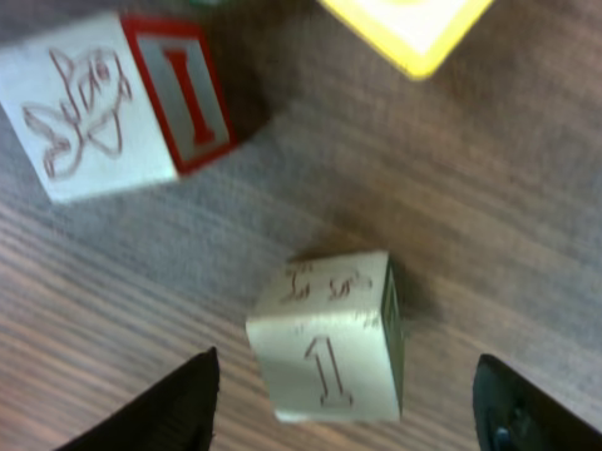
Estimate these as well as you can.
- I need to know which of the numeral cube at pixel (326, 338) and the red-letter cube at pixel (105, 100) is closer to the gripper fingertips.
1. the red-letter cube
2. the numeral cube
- 2
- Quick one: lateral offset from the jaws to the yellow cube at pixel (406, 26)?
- Right: 0.4 in.
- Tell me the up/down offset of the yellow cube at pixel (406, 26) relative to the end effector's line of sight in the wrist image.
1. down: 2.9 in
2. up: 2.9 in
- 2
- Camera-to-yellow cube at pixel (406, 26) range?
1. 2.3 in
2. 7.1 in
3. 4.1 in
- 1
